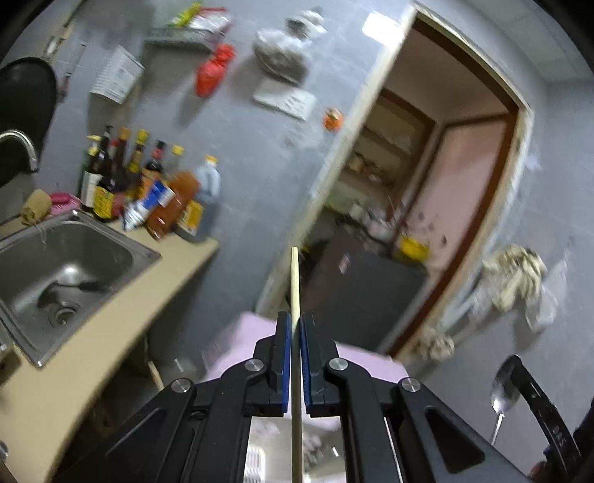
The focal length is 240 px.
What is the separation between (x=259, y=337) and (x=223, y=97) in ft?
2.260

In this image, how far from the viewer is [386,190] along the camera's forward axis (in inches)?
80.57

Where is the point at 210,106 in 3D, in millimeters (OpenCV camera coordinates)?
(-269, -432, 626)

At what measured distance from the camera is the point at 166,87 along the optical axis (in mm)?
593

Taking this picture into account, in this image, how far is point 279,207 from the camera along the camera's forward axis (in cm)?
73.0

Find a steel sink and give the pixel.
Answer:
(64,267)

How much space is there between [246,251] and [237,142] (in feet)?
1.156

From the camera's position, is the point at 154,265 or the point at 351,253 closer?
the point at 154,265

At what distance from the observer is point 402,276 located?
1.225m

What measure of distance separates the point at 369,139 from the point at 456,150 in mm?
796

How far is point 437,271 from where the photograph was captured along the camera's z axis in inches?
47.48

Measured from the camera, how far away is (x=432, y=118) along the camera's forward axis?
1.692 m

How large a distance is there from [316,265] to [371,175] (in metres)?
0.959

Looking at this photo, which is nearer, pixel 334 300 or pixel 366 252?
pixel 366 252

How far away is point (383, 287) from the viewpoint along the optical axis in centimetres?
123.6

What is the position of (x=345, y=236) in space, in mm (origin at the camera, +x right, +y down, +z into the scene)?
(297, -34, 1421)

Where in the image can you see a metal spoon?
[505, 386]

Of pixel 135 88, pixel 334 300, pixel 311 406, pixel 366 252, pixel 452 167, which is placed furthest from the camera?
pixel 452 167

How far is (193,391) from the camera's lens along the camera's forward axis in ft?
0.193
